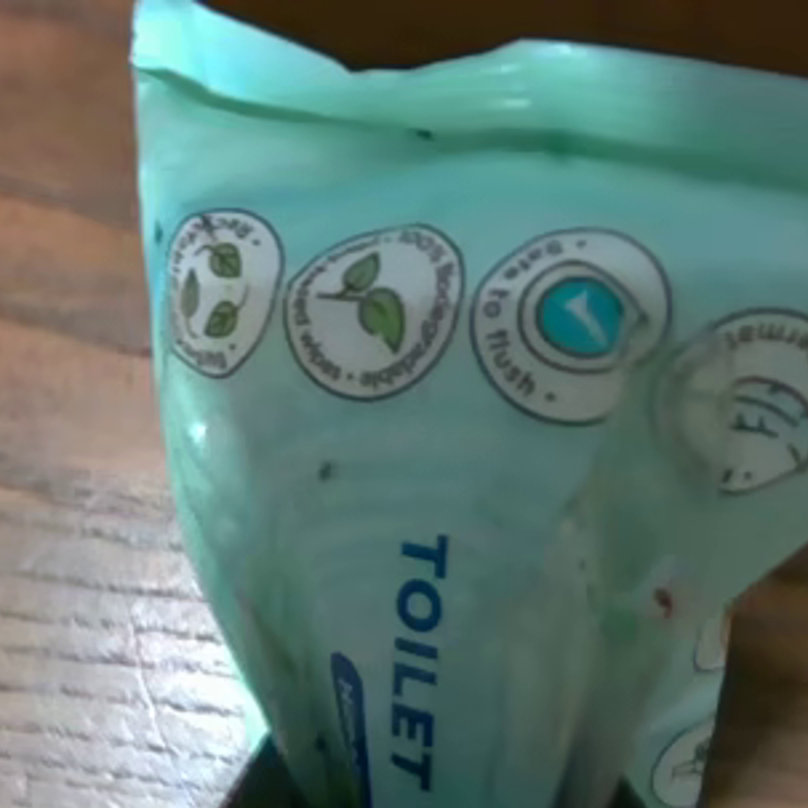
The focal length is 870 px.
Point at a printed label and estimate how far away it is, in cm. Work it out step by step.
Location: (377, 294)
Opposite edges: (294, 356), (461, 272)
Size in pixels = √((461 - 294)² + (356 - 272)²) = 187 px
Real size ≈ 1.8 cm
Depth = focal length × real size / size in pixels = 870 × 1.8 / 187 = 8.4 cm
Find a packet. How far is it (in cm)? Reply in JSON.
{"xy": [590, 294], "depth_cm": 8.3}
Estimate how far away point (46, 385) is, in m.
0.10
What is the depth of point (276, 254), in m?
0.09
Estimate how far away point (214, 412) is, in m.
0.09
